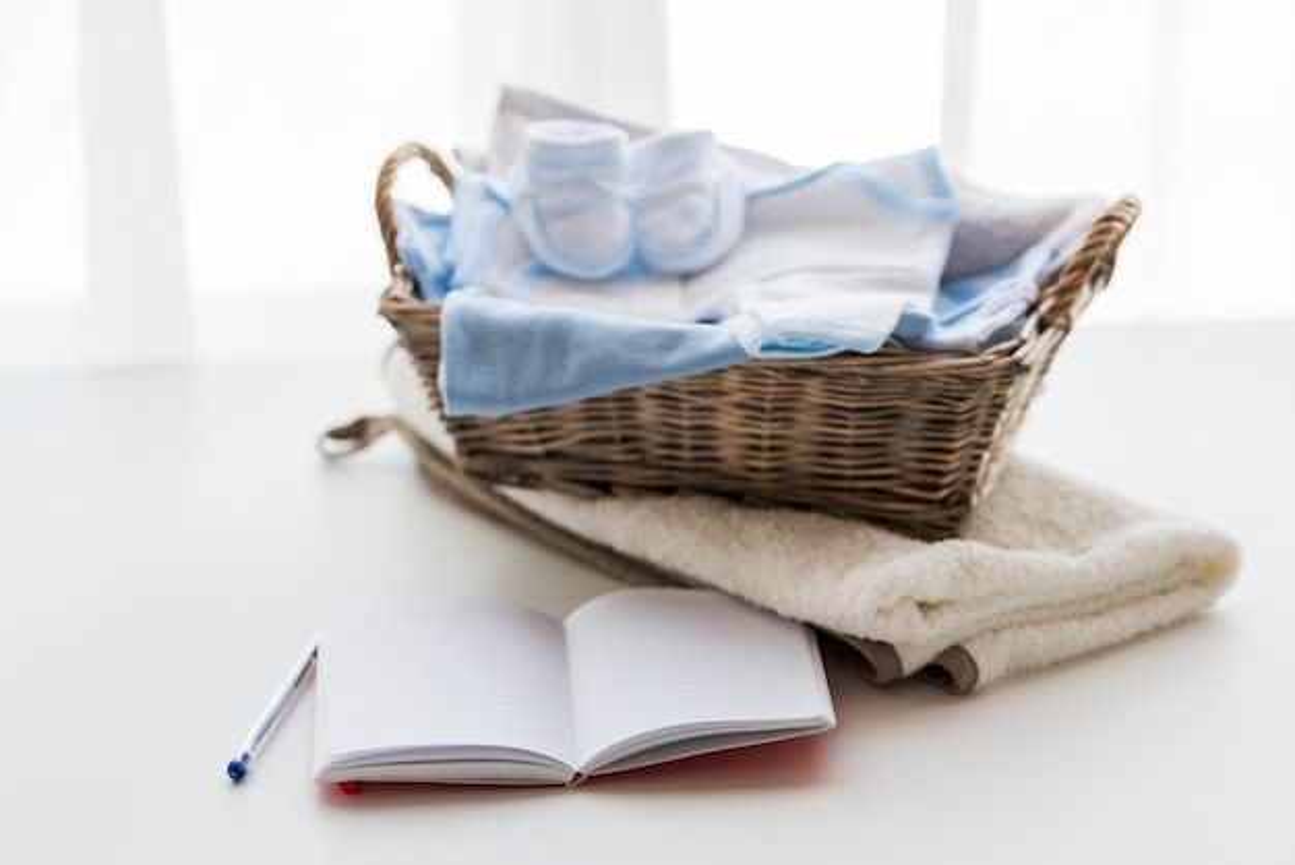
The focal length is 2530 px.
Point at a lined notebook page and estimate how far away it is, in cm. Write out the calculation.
Pixel: (685, 665)
Edge pixels: (571, 665), (822, 667)
Span in pixels = sqrt((822 - 571)^2 + (667 - 665)^2) = 251 px
Physical span ≈ 12.8 cm
Distance = focal length * physical span / span in pixels = 2530 * 12.8 / 251 = 129.0 cm
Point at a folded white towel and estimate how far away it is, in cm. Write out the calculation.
Pixel: (888, 578)
Edge pixels: (423, 466), (1211, 603)
Span in pixels = sqrt((1211 - 423)^2 + (603 - 466)^2) = 800 px
Physical span ≈ 43.1 cm
Distance = focal length * physical span / span in pixels = 2530 * 43.1 / 800 = 136.3 cm
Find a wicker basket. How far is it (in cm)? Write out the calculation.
Pixel: (774, 412)
Edge pixels: (433, 406), (1022, 412)
Span in pixels = sqrt((1022 - 433)^2 + (412 - 406)^2) = 589 px
Physical span ≈ 32.5 cm
Distance = focal length * physical span / span in pixels = 2530 * 32.5 / 589 = 139.6 cm
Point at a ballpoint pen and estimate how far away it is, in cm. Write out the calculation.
Pixel: (274, 712)
Edge pixels: (230, 779), (317, 638)
Span in pixels = sqrt((317 - 230)^2 + (779 - 638)^2) = 166 px
Physical span ≈ 8.4 cm
Distance = focal length * physical span / span in pixels = 2530 * 8.4 / 166 = 128.0 cm
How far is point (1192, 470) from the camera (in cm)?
160.8
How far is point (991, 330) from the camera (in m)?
1.376
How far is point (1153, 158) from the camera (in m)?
1.935
